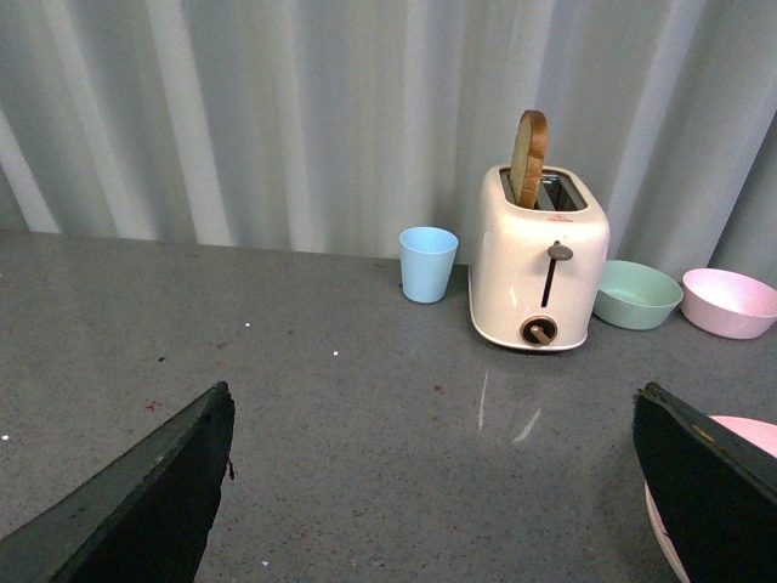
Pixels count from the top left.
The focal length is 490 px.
**Question:** If the hand keeps moving straight where it points, how far until the fingertips are level with the cream toaster seen at 540,255?
**Answer:** 0.367 m

**Question:** Tell me the sideways distance I'd have to cover to line up with the cream toaster seen at 540,255.
**Answer:** Right by 0.146 m

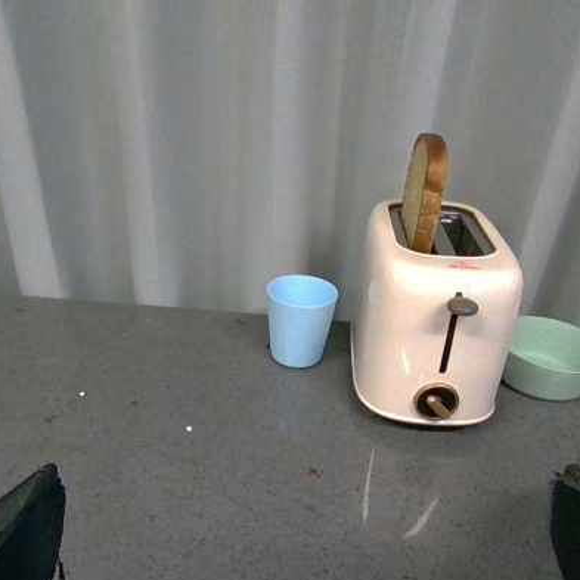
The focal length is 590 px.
**Question:** If the hand keeps moving straight where it points, how far until the fingertips are level with the cream toaster seen at 431,331?
**Answer:** 0.368 m

**Question:** Tell me the sideways distance I'd have to cover to line up with the cream toaster seen at 431,331.
**Answer:** Right by 0.144 m

